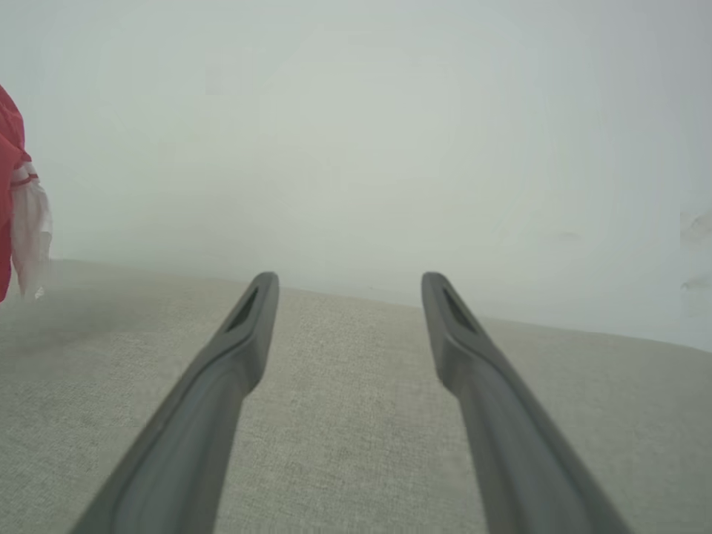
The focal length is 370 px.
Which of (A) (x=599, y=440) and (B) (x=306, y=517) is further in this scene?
(A) (x=599, y=440)

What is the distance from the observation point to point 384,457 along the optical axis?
0.25 metres

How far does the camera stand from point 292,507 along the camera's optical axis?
0.21 m

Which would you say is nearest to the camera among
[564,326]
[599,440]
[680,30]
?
[599,440]

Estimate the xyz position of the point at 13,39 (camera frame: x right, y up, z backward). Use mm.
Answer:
(-614, 408, -591)

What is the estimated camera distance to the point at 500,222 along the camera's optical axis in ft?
1.79

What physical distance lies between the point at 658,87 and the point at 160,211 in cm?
78.8

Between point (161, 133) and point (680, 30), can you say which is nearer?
point (680, 30)

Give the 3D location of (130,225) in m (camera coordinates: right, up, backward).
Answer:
(-0.437, 0.080, -0.682)

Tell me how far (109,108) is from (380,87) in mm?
475

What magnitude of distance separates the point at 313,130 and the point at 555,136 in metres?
0.34

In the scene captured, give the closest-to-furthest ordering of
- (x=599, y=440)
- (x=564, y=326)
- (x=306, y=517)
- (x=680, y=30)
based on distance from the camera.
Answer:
(x=306, y=517) → (x=599, y=440) → (x=680, y=30) → (x=564, y=326)

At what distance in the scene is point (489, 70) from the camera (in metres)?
0.48

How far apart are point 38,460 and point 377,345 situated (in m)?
0.28

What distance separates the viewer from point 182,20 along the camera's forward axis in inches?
20.79

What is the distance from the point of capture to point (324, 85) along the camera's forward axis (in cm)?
52.4

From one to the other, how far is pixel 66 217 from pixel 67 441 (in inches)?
25.55

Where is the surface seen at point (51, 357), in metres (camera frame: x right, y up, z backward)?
(-0.282, -0.084, -0.318)

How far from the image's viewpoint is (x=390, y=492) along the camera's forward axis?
0.735 ft

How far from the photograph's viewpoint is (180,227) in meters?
0.66

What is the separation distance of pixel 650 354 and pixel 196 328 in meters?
0.49

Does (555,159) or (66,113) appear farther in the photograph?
(66,113)

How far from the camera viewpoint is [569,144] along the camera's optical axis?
19.33 inches
